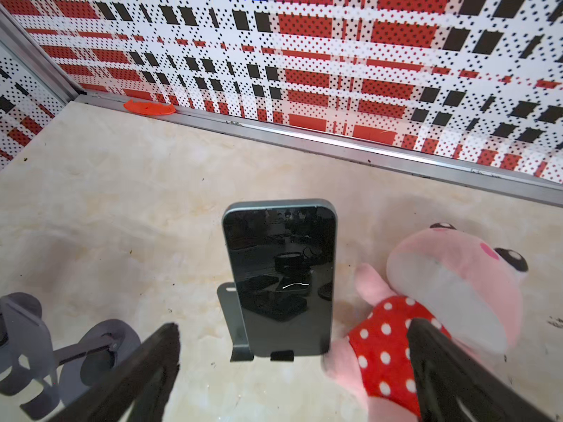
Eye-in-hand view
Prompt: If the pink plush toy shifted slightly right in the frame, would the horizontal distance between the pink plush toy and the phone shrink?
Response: no

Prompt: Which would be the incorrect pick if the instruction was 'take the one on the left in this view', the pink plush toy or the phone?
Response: the pink plush toy

